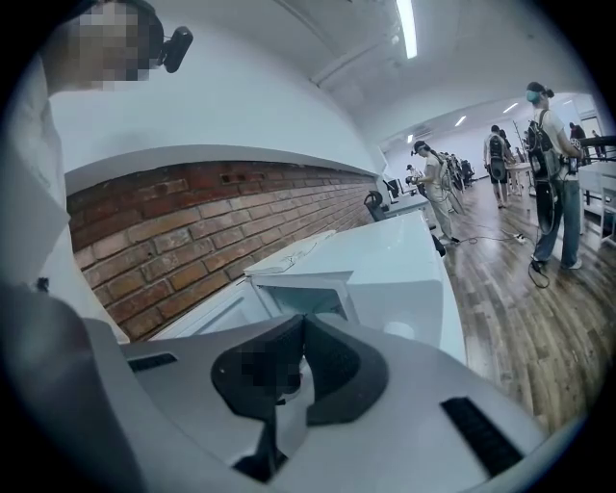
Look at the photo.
Has pixel <212, 221> got more than 30 cm of space between it and the camera? Answer in JSON.

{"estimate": true}

Has pixel <373, 295> got more than 6.7 cm of space between it and the camera? Answer in JSON.

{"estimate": true}

Has pixel <329, 212> got more than 40 cm of space between it and the camera? Answer in JSON.

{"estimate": true}

Has pixel <374, 133> got more than 600 cm of space between it and the camera? Answer in JSON.

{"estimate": false}

Has pixel <334, 219> got more than 200 cm of space between it and the camera? Answer in JSON.

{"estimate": false}

